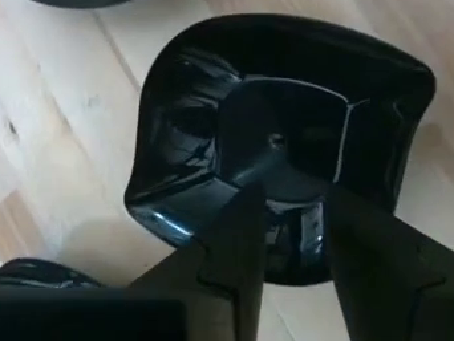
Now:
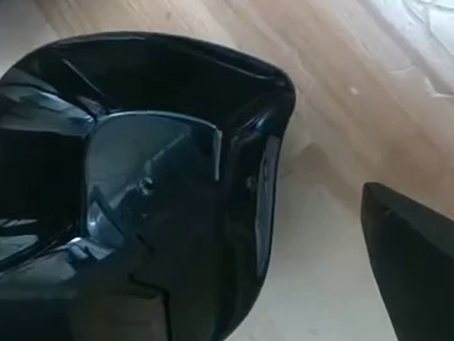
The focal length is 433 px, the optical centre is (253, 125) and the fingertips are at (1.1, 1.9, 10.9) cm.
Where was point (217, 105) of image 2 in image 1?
[354, 84]
